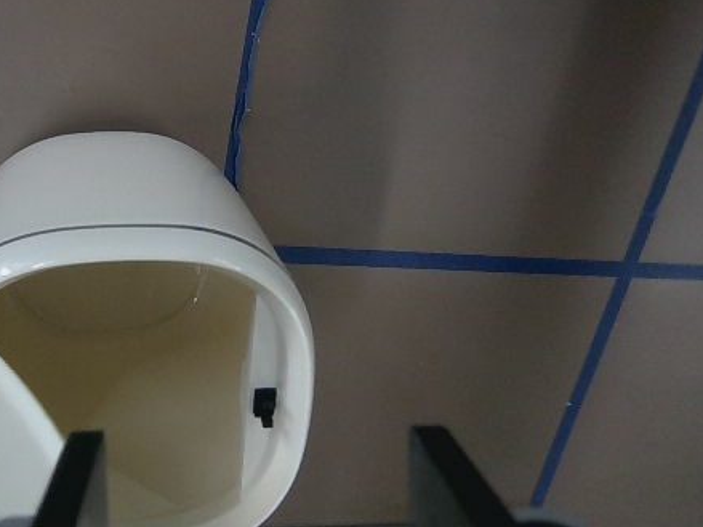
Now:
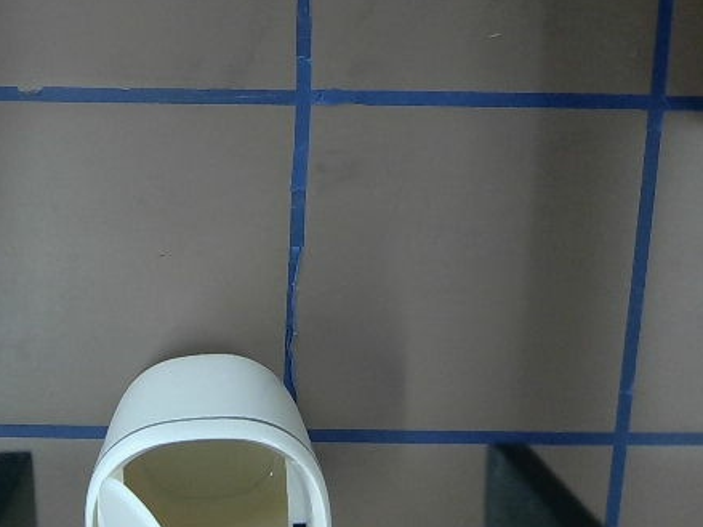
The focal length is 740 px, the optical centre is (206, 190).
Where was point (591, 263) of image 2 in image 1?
[657, 40]
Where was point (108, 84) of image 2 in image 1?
out of view
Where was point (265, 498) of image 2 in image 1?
[184, 333]
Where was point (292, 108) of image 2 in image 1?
out of view
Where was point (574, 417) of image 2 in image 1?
[582, 241]
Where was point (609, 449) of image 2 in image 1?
[611, 281]
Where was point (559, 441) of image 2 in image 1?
[558, 269]
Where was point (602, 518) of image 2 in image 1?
[583, 358]
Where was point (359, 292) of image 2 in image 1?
[347, 55]
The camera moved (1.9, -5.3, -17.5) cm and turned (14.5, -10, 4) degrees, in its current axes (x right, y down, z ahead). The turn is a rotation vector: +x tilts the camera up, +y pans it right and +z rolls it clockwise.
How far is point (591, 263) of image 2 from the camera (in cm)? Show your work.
In image 1: (657, 40)
Lens distortion: small
Without the rotation = (657, 40) rotated by (-14.5, 10, -4) degrees = (835, 183)
Disparity in x = 835 - 591 = 244 px
Pixels from centre = 835 - 206 = 629 px
Depth = (focal length · move right - pixels from centre · move ahead) / disparity = (740 · 1.9 - 629 · (-17.5)) / 244 = (1406 - (-11007.5)) / 244 = 12413.5 / 244 = 50.9 cm
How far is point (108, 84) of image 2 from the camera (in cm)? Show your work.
In image 1: out of view, so can't triangulate
Depth by eye ≈ 49.0 cm
